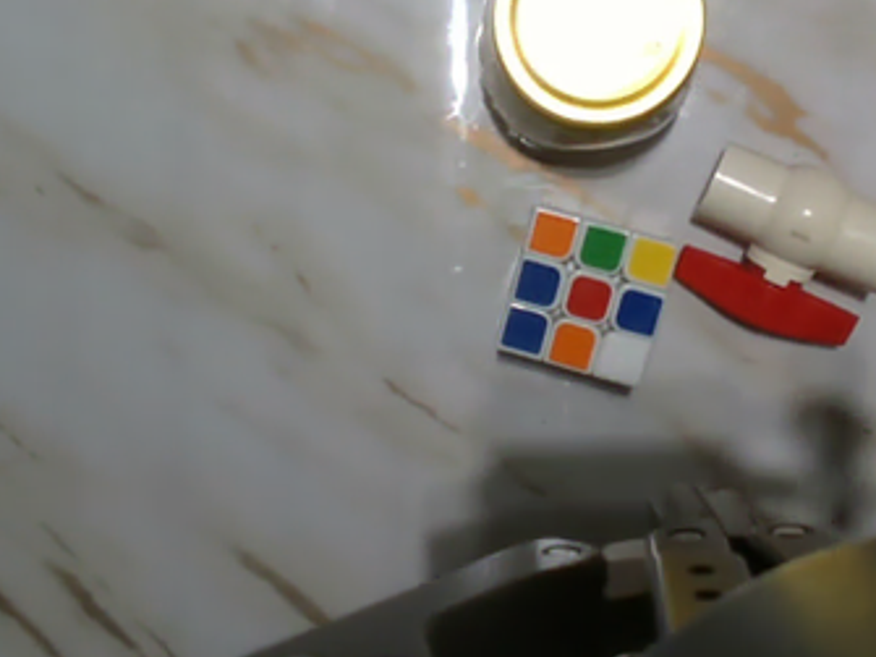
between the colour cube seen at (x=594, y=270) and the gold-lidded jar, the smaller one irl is the colour cube.
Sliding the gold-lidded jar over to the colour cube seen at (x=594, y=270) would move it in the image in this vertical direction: down.
